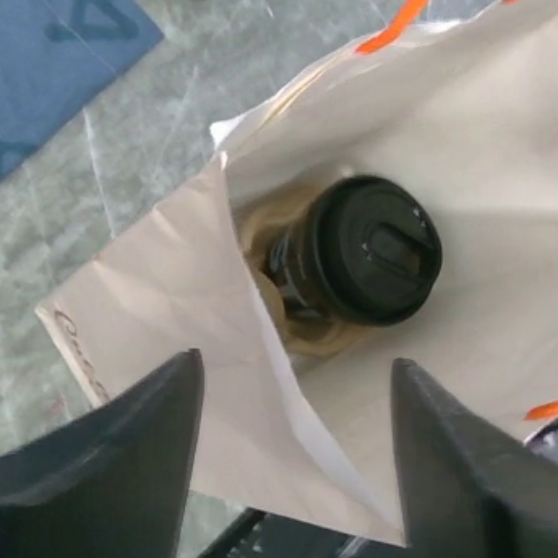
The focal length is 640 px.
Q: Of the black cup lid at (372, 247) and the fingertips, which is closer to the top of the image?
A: the black cup lid at (372, 247)
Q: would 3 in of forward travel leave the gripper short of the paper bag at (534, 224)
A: yes
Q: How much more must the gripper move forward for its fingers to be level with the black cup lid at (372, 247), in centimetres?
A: 16.3 cm
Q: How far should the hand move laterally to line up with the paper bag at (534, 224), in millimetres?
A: 118 mm right
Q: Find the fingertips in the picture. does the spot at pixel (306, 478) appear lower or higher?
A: lower
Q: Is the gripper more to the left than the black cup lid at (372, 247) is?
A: yes
